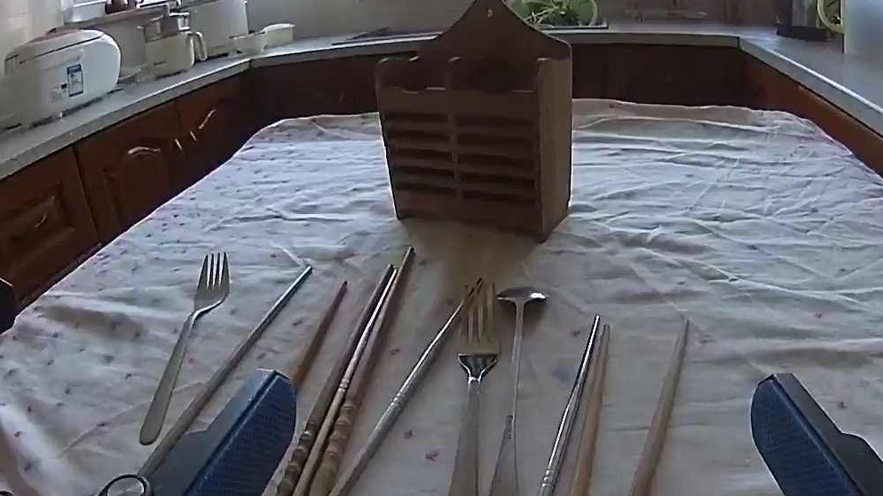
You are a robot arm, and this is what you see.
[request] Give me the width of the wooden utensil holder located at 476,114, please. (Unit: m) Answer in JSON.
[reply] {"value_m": 0.158}
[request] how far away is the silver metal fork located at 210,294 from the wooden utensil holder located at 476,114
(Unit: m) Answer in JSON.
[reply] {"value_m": 0.246}
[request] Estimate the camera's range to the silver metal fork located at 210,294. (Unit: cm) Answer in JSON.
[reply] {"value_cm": 36.3}
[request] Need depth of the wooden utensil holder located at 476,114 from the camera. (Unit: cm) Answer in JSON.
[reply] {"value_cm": 40.5}
